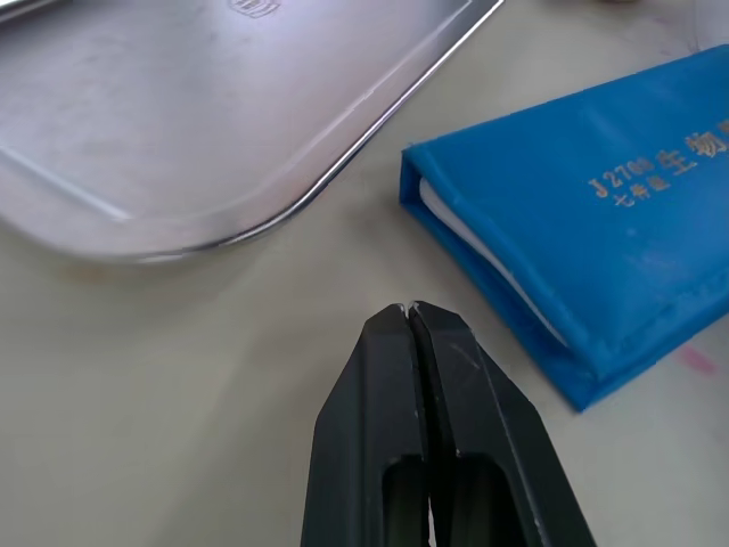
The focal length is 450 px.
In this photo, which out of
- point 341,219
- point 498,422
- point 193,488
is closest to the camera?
point 498,422

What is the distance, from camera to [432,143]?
0.132 metres

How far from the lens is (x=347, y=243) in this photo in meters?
0.143

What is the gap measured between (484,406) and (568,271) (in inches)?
2.40

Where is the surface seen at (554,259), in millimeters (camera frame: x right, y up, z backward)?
(47, 3, -112)

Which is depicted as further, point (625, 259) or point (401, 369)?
point (625, 259)

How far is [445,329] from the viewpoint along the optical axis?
78 mm

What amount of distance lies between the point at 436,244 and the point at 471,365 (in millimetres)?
81

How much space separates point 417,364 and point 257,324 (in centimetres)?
6.4

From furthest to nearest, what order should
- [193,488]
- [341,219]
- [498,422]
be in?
[341,219] > [193,488] > [498,422]

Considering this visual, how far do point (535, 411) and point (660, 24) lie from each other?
0.941ft

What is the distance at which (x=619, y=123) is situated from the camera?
0.486 ft

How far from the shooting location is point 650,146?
14.3cm

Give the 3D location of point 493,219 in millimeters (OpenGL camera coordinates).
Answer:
(33, 14, -116)

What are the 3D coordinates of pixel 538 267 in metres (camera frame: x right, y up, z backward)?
(0.042, 0.001, -0.110)

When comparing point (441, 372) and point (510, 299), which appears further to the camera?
point (510, 299)

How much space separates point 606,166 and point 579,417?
0.074 meters

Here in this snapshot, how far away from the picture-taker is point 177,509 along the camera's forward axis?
0.316 ft

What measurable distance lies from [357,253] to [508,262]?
5.0 cm

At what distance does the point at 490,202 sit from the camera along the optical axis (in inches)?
4.72

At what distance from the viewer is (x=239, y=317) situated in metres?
0.123

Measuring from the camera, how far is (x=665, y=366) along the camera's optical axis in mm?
133

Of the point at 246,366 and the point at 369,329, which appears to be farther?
the point at 246,366
